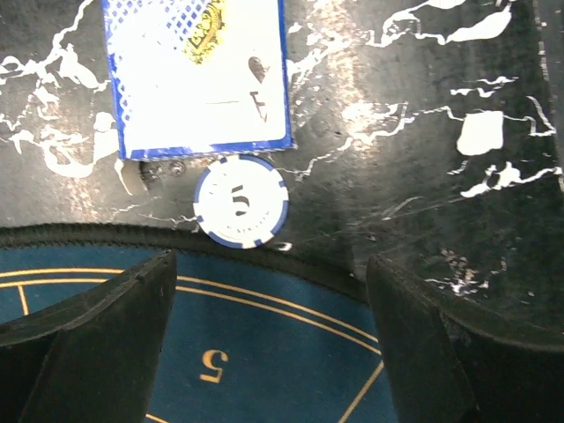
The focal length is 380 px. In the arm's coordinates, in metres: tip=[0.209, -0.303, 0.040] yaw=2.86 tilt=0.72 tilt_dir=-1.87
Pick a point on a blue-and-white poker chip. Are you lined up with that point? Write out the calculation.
Blue-and-white poker chip: at (240, 191)
Going straight down, the gripper lands at: (269, 248)
Error right in the image ≈ -0.013 m
Error up in the image ≈ 0.026 m
Image right, in the arm's axes = (cos(yaw), sin(yaw)) = (cos(2.86), sin(2.86)) = (-0.961, 0.278)
Image up, in the arm's axes = (-sin(yaw), cos(yaw)) = (-0.278, -0.961)
Move = error right × image right + error up × image up = -0.013 × (-0.961, 0.278) + 0.026 × (-0.278, -0.961) = (0.005, -0.029) m
Goal = tip + move = (0.209, -0.303) + (0.005, -0.029) = (0.214, -0.332) m
Distance to move = √(0.005² + (-0.029)²) = 0.029 m
Lined up (within 0.02 m)? 0.029 ≥ 0.02, so no
